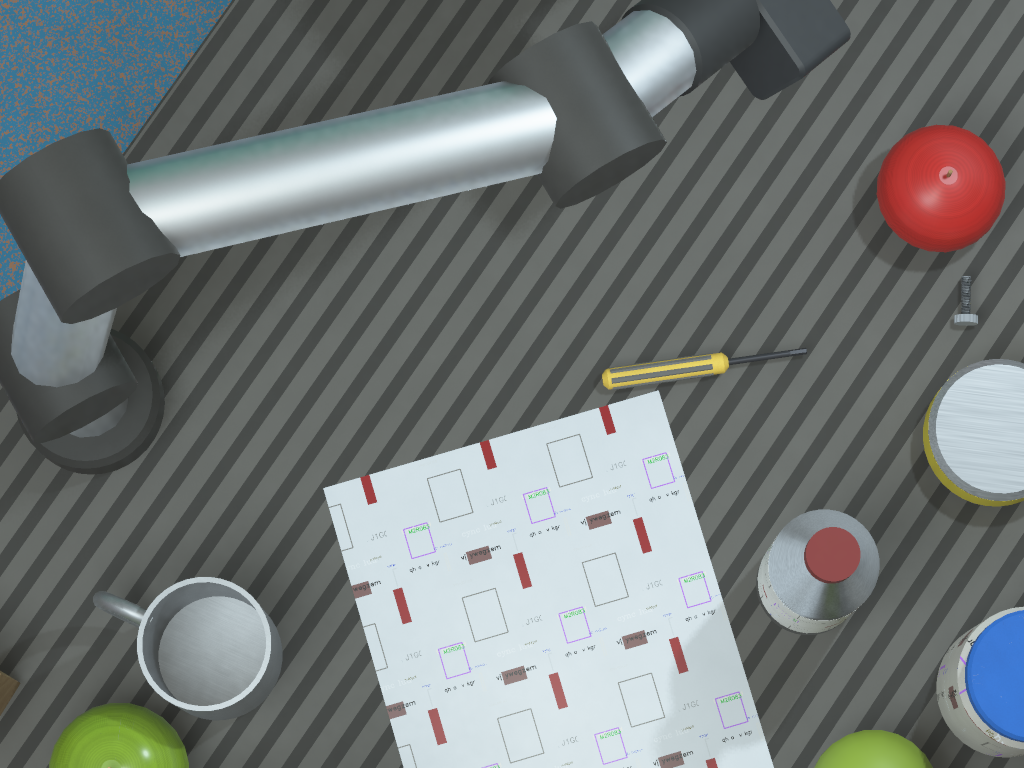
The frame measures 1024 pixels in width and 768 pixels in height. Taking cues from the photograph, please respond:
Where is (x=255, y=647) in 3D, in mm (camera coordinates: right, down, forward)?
(-152, 156, 1963)

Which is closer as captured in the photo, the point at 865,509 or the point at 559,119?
the point at 559,119

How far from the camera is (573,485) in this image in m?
1.981

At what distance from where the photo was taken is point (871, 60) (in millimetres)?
2023

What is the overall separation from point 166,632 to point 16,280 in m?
0.878

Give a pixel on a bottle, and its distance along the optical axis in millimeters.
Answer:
[817, 572], 1808 millimeters

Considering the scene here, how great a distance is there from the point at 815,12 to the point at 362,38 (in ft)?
1.189

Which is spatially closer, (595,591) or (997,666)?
(997,666)

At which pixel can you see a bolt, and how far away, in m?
(966,305), 1.989 m

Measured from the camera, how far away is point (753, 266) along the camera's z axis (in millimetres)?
2002

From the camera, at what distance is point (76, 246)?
61.83 inches

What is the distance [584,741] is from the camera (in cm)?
195.7

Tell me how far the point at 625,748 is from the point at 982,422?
28.6cm

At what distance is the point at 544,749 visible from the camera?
1956 millimetres

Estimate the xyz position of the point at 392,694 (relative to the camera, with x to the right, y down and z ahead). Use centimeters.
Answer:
(-7.1, 18.4, 196.2)

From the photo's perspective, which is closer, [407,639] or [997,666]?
[997,666]

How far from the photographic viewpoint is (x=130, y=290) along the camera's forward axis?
1.613 metres

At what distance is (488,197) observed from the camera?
201.0 centimetres

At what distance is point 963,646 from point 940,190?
271 millimetres
